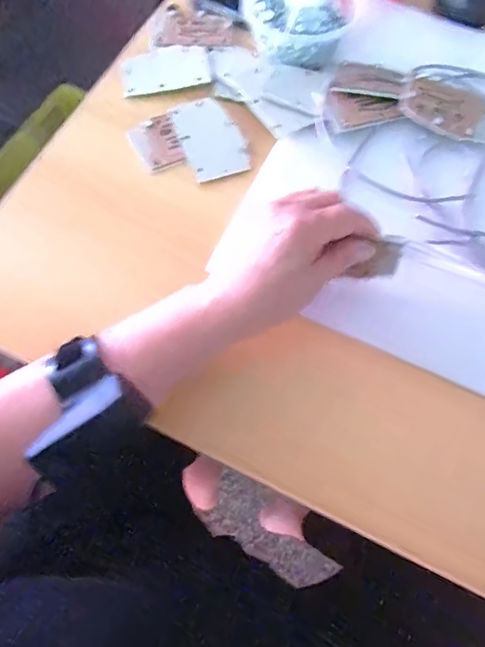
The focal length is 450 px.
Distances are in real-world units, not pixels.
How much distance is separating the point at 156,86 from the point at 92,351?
29.1 centimetres

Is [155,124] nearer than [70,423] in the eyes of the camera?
No

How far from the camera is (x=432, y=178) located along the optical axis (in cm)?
39.7

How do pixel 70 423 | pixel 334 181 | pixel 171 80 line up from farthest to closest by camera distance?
1. pixel 171 80
2. pixel 334 181
3. pixel 70 423

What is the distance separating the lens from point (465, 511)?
39.5 centimetres

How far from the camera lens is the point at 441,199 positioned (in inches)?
15.31

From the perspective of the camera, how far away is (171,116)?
1.399 feet

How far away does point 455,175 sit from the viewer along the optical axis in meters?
0.398

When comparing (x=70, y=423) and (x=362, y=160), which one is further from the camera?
(x=362, y=160)

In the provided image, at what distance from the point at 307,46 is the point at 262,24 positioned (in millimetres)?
48

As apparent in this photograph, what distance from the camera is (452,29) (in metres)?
0.479

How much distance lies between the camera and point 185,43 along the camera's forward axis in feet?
1.503

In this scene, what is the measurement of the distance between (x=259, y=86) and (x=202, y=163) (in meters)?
0.100

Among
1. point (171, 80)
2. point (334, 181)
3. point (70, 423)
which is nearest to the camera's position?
point (70, 423)

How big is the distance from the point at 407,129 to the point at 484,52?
170 mm

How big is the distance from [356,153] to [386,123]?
0.133ft

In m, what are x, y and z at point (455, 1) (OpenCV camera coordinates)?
(0.221, -0.332, 0.465)

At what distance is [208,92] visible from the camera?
17.30 inches

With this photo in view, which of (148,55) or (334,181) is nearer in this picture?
(334,181)

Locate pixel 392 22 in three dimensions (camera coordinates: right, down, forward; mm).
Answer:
(157, -313, 468)

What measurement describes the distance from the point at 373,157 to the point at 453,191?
75 mm

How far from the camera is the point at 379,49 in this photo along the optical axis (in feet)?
1.501

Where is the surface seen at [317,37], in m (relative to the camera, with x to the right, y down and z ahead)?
(0.070, -0.265, 0.418)
